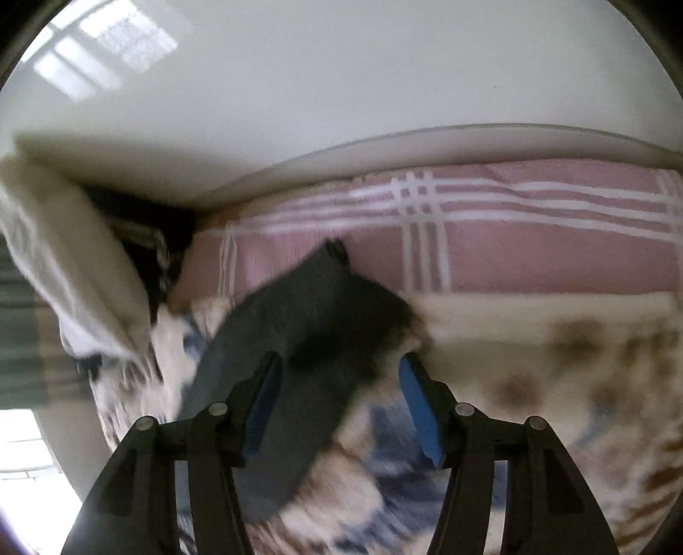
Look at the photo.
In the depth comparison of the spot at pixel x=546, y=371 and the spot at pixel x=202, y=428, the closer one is the spot at pixel x=202, y=428.
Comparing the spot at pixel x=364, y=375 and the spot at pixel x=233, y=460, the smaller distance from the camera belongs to the spot at pixel x=233, y=460.
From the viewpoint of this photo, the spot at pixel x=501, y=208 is 10.8 cm away.
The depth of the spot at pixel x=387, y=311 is 12.2 cm.
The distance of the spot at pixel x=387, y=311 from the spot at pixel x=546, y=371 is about 8.5 cm.
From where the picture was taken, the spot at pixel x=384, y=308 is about 12.3 cm away.
